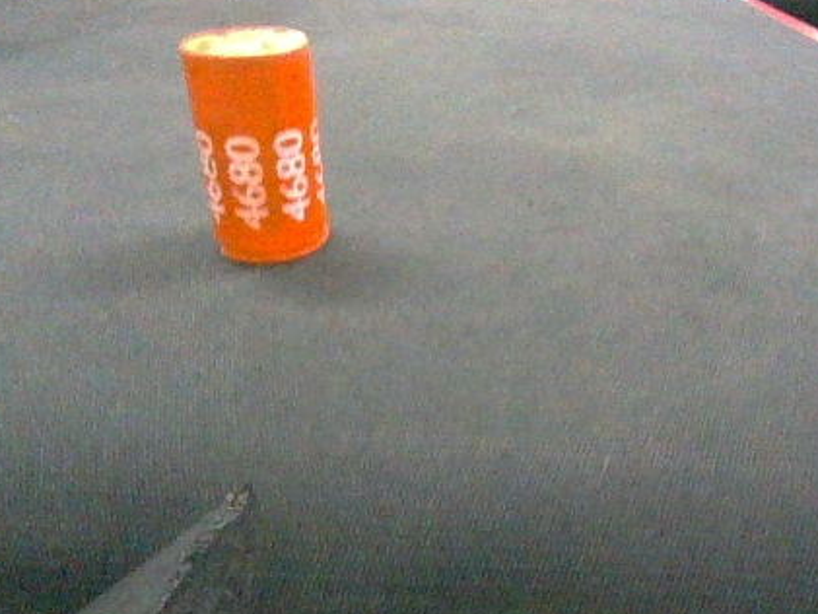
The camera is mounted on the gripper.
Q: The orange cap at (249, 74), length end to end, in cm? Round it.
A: I'd guess 9 centimeters.
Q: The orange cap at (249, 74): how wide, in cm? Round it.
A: My estimate is 4 centimeters.
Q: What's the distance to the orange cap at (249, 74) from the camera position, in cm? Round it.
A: Around 27 centimeters.
